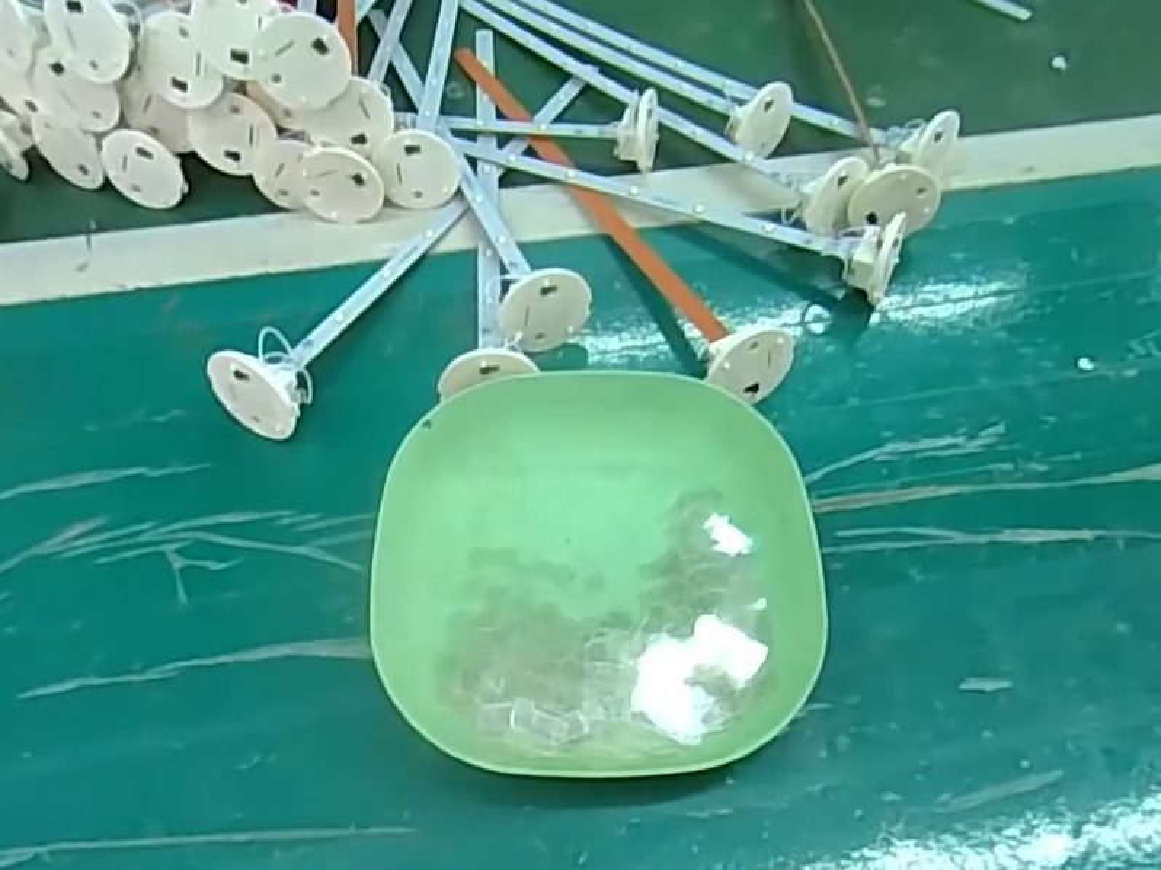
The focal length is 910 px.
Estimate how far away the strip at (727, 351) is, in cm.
42.0
